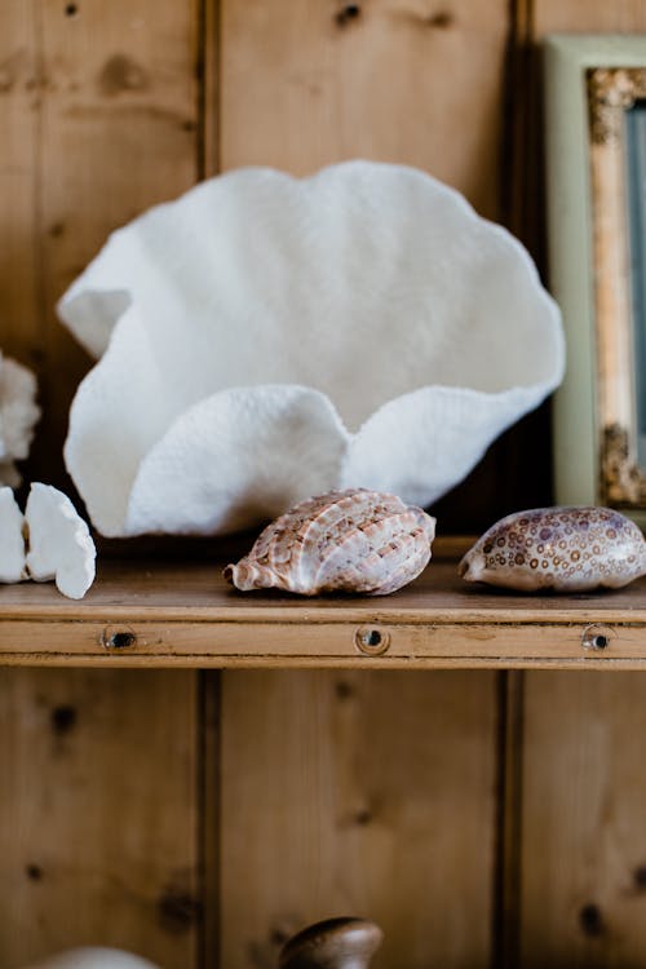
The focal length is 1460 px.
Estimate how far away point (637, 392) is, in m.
0.62
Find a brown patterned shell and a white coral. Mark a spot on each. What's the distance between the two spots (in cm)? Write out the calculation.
Brown patterned shell: at (340, 545), depth: about 50.3 cm
White coral: at (299, 348), depth: about 62.7 cm
Offset in the image plane: about 8.1 cm
Depth offset = 62.7 - 50.3 = 12.4 cm
Distance = sqrt(offset in the image plane^2 + depth offset^2) = sqrt(8.1^2 + 12.4^2) = 14.8 cm
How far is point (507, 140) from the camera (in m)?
0.65
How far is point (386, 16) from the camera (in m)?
0.66
